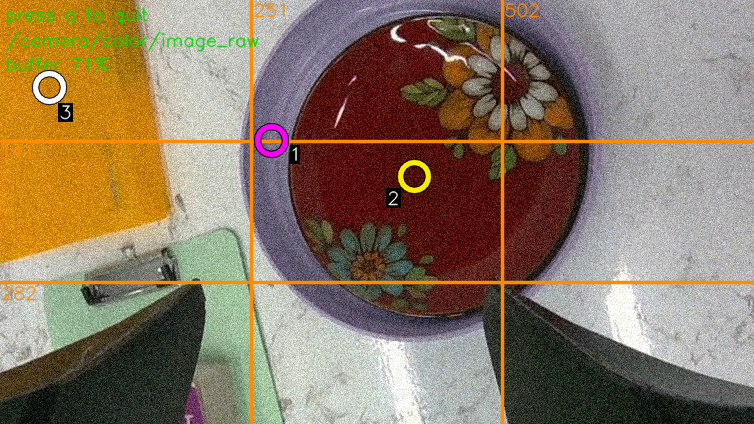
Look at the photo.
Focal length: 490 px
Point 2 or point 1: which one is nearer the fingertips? point 2
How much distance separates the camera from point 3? 15.9 inches
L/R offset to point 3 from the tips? left 9.6 inches
